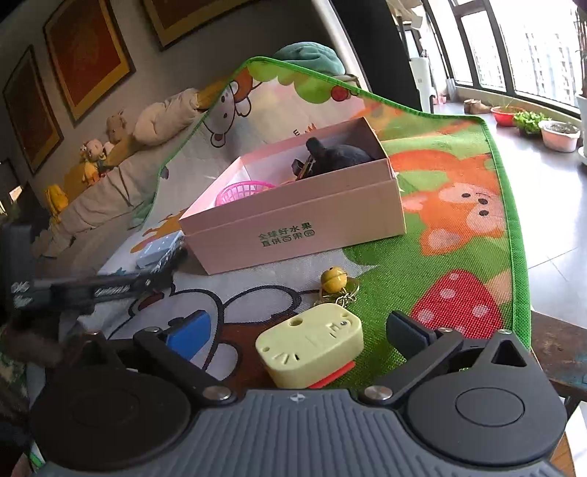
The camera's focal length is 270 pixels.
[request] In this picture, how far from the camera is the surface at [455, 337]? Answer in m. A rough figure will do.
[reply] 0.08 m
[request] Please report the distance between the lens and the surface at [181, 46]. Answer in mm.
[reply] 1138 mm
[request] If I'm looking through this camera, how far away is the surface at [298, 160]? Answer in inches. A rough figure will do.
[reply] 15 in
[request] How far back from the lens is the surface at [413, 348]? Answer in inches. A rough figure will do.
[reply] 4 in
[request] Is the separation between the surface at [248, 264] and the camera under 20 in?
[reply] yep
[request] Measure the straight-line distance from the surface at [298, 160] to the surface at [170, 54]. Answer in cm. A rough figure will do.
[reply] 147 cm
